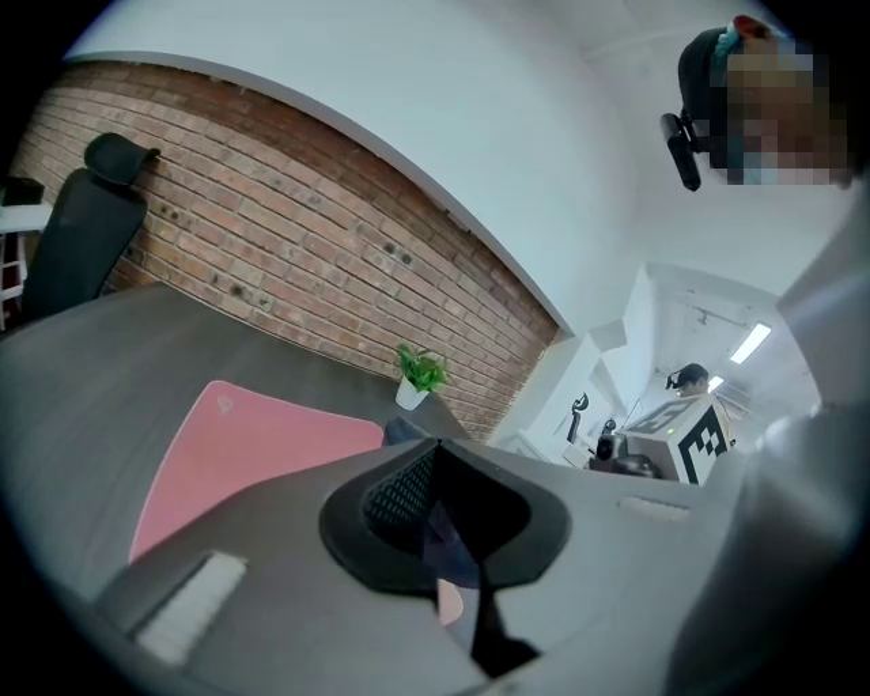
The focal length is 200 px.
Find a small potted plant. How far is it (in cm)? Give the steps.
Location: (424, 373)
Opposite edges: (420, 403), (421, 350)
Apparent size = √((421 - 420)² + (403 - 350)²) = 53 px
Actual size ≈ 18.0 cm
Distance = focal length × actual size / apparent size = 200 × 18.0 / 53 = 67.9 cm
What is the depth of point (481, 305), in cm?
91.3
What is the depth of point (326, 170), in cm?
47.8
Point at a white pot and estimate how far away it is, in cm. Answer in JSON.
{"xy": [409, 397], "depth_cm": 66.1}
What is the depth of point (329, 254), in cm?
58.3
